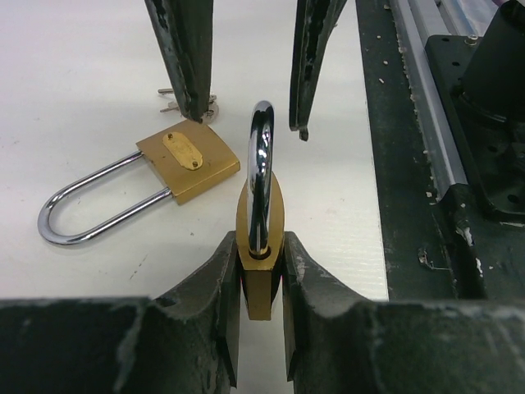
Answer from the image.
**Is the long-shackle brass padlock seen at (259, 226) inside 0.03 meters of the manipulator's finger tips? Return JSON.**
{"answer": false}

